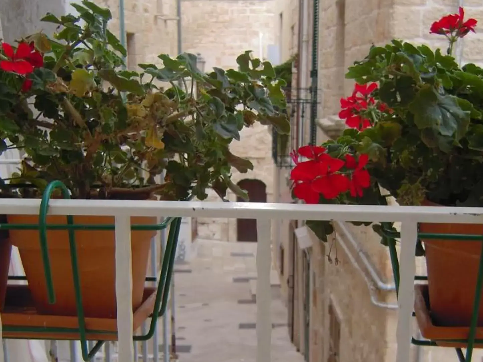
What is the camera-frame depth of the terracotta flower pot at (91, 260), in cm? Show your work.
Edge pixels: (10, 235), (154, 235)
Real size parallel to the image plane ≈ 30.0 cm
Size in pixels = 154 - 10 = 144 px
Focal length ≈ 760 px
Depth = focal length × real size / size in pixels = 760 × 30.0 / 144 = 158.3 cm
